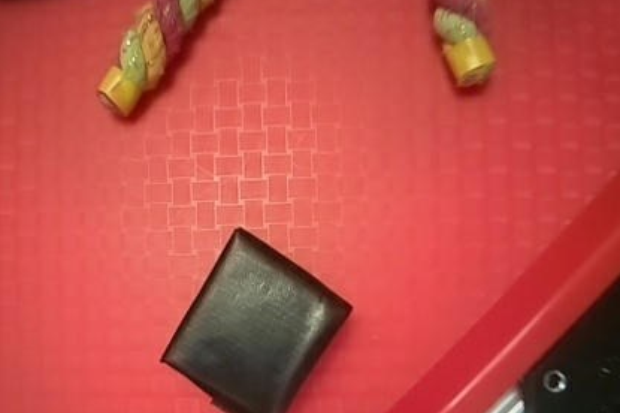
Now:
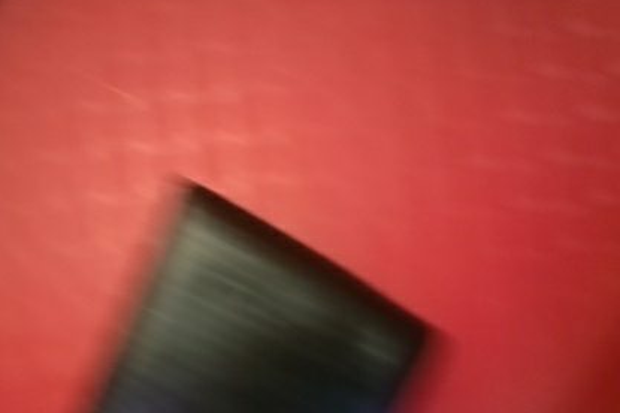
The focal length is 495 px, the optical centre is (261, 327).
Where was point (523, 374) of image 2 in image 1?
[418, 341]
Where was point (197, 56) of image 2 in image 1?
[253, 156]
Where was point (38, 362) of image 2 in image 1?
[156, 311]
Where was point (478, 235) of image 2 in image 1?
[398, 262]
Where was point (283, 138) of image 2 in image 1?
[295, 203]
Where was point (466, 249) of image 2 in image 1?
[390, 269]
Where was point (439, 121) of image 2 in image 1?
[381, 198]
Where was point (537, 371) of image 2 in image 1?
[426, 340]
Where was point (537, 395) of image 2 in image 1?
[425, 354]
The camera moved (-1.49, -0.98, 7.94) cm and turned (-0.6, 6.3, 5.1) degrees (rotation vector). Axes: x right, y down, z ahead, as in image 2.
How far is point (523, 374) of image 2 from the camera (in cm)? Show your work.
In image 1: (418, 341)
Lens distortion: small
With the camera's turn undone = (418, 341) rotated by (0.6, -6.3, -5.1) degrees = (360, 324)
Parallax in x = 360 − 523 = -163 px
Pixels from centre = 360 − 261 = 99 px
Depth = (focal length × move right − pixels from centre × move ahead) / parallax = (495 × (-1.49) − 99 × 7.94) / (-163) = (-737.55 − 786.06) / (-163) = -1523.61 / (-163) = 9.3 cm
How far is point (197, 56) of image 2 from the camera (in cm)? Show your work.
In image 1: (253, 156)
Lens distortion: too large to triangulate
Depth by eye ≈ 9.0 cm
